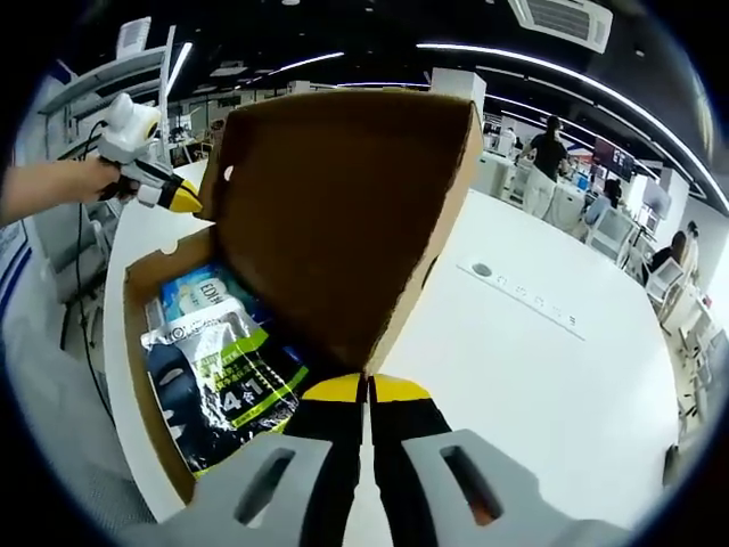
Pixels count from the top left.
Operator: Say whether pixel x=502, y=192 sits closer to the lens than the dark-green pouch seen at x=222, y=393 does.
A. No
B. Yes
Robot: A
